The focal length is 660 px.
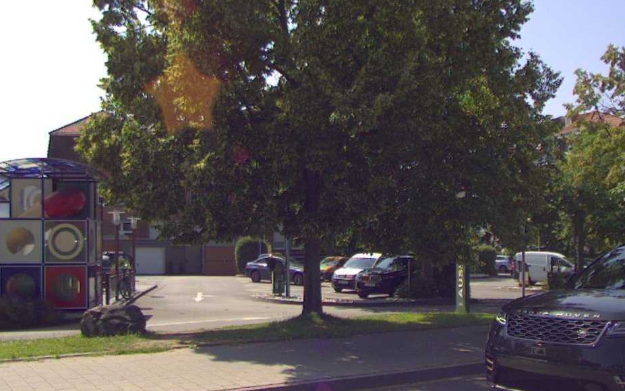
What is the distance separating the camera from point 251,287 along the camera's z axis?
2750 centimetres

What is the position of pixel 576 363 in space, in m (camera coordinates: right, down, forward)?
(2.32, 1.43, 5.89)

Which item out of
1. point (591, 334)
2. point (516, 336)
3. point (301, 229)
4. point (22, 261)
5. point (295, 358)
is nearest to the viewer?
point (591, 334)

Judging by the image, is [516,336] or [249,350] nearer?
[516,336]

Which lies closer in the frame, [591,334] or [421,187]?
[591,334]

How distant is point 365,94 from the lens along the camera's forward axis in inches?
388

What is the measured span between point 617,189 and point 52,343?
17.6 meters

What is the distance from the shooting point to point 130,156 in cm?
1218

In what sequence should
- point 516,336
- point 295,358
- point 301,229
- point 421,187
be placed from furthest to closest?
1. point 421,187
2. point 301,229
3. point 295,358
4. point 516,336

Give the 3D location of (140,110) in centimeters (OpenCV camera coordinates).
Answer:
(-315, -148, 1211)

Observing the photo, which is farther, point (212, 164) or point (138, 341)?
point (212, 164)

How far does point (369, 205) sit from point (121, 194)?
506cm

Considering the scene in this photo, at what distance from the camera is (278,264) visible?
24.8m

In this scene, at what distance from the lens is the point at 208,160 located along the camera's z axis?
34.3ft

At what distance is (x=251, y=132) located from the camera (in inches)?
471

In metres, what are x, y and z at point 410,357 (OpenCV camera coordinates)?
(1.28, 2.06, 8.71)

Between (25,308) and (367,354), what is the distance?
10.4m

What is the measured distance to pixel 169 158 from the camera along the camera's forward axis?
476 inches

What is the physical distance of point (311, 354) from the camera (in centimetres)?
874

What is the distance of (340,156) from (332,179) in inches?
19.5

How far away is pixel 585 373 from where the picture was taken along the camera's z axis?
5.93 metres

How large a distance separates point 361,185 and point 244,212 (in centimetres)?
298

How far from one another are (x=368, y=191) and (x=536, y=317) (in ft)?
24.5
